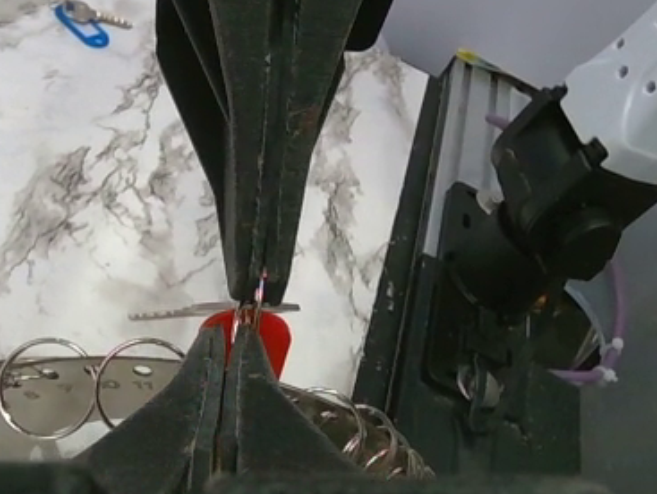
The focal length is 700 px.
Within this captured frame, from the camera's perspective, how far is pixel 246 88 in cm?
13.7

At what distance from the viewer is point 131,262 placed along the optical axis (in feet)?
1.281

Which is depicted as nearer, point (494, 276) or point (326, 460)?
point (326, 460)

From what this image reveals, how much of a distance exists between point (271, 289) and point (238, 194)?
0.022m

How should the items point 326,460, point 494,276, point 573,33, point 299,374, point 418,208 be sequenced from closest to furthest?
point 326,460, point 299,374, point 494,276, point 418,208, point 573,33

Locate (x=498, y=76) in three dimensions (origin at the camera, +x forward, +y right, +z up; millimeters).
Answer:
(725, 169, 171)

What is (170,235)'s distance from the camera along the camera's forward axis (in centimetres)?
41.5

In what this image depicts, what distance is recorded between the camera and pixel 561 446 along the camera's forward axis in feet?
1.465

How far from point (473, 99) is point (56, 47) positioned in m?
0.386

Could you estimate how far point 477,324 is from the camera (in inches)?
18.70

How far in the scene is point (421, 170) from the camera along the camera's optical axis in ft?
1.884

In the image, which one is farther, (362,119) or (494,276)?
(362,119)

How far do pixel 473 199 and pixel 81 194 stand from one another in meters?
0.305

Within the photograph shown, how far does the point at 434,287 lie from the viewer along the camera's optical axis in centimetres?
48.9

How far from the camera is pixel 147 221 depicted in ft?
1.358

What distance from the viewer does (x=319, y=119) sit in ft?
0.477

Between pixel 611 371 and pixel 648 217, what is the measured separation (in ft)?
0.770

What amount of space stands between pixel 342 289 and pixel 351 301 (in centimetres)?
1.0

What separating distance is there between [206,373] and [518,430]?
1.192 ft

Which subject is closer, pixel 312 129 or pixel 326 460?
pixel 326 460

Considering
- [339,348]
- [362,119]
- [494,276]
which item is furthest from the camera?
[362,119]

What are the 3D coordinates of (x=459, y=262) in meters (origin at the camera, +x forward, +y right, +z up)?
(0.491, 0.088, -0.011)

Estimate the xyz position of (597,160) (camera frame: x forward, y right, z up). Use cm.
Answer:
(37.7, 13.8, 4.5)
